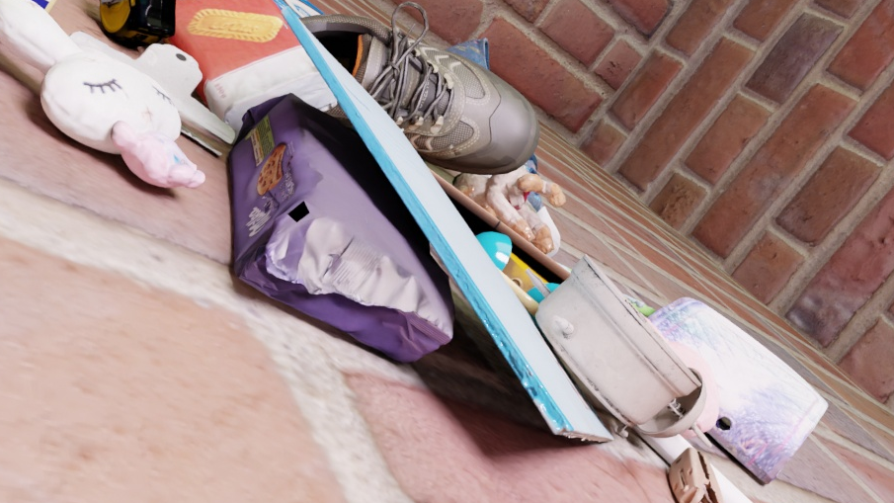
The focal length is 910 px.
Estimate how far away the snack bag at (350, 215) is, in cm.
47.3
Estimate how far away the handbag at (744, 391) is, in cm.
76.5
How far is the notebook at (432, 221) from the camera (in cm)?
49.8
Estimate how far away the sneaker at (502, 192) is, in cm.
89.9
